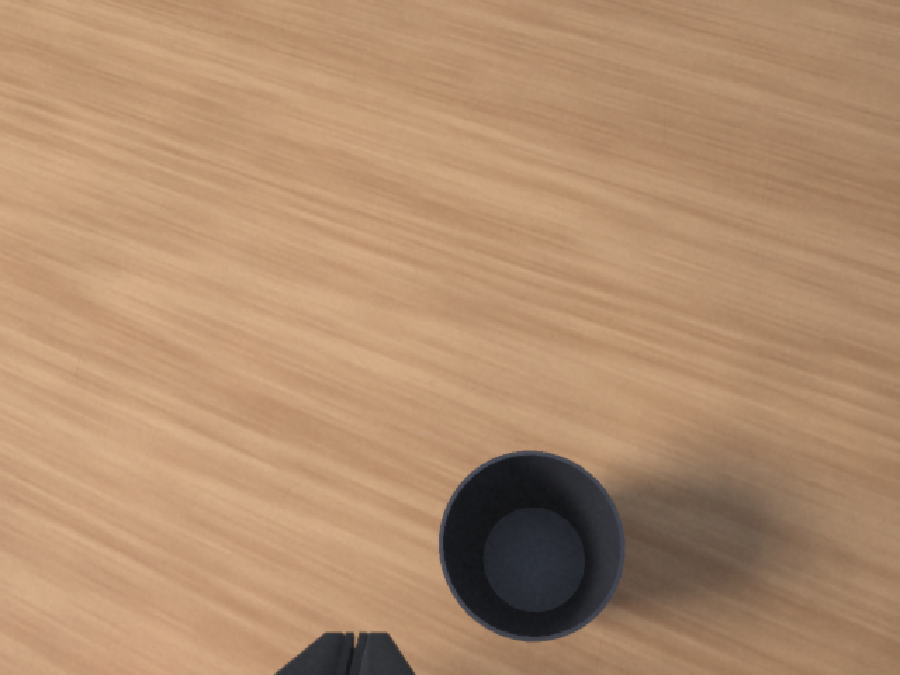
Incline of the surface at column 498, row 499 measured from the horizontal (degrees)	83°
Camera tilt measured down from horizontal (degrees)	70°
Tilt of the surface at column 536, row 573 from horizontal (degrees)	0°
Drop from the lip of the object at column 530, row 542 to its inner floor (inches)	2.5 inches
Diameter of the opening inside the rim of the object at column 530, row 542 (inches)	1.9 inches
